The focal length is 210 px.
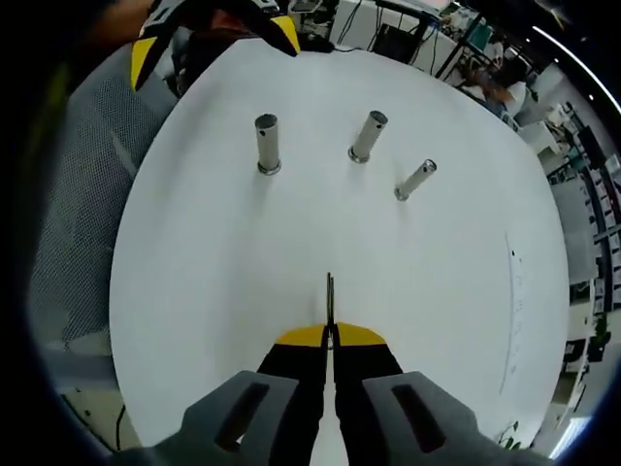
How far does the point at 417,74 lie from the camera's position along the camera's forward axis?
362mm

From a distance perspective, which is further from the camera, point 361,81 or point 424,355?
point 361,81

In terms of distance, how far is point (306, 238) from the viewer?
19.1cm

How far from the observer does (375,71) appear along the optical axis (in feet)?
1.037

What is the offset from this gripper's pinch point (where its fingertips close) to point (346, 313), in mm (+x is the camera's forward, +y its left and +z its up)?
(52, -18, -9)

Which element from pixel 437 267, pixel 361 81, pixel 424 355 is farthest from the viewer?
pixel 361 81

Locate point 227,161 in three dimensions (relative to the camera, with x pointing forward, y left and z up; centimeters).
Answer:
(20.0, 10.5, 8.1)

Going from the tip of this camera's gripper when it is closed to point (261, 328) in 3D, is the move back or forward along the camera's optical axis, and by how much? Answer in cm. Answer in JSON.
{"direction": "forward", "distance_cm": 3.5}

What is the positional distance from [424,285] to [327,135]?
20.9 cm

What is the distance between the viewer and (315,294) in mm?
178

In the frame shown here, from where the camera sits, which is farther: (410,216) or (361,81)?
(361,81)

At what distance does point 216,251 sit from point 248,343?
0.287ft

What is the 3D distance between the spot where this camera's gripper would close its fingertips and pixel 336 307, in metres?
0.052

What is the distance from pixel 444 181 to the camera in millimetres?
251

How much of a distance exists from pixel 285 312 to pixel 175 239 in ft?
0.428

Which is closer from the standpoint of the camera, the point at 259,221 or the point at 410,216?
the point at 259,221

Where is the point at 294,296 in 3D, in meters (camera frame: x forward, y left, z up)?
(0.174, 0.025, -0.054)

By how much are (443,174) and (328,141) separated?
0.174 m

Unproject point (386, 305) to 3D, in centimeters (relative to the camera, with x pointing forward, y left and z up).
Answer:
(18.6, -6.2, -6.9)

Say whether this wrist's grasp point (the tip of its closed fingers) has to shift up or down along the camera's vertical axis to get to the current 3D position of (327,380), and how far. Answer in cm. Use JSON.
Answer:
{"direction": "down", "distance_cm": 7.1}

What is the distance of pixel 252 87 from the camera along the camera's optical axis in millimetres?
243

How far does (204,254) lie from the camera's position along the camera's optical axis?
169 mm

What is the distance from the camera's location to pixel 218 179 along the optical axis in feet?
0.631

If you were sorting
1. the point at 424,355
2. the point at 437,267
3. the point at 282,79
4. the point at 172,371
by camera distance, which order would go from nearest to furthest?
the point at 172,371 → the point at 424,355 → the point at 437,267 → the point at 282,79

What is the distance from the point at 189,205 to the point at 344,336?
0.620 feet

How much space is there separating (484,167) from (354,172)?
11.65 inches

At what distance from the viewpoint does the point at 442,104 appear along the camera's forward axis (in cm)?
33.2
